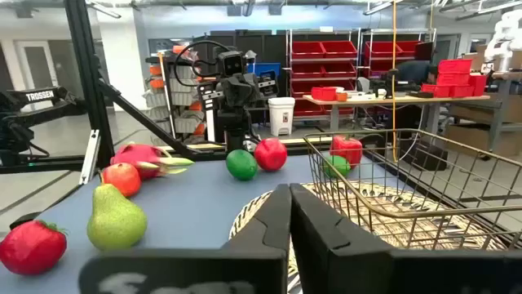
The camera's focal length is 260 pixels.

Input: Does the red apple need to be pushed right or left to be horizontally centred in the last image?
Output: right
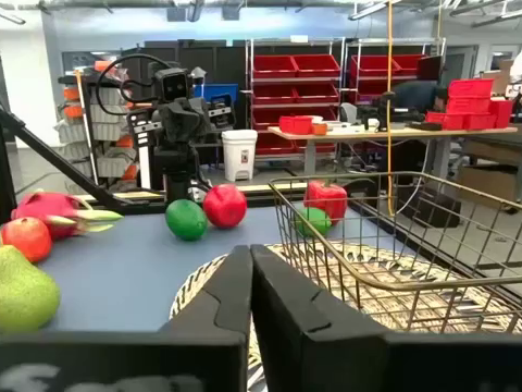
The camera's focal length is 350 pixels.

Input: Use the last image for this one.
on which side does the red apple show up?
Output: left
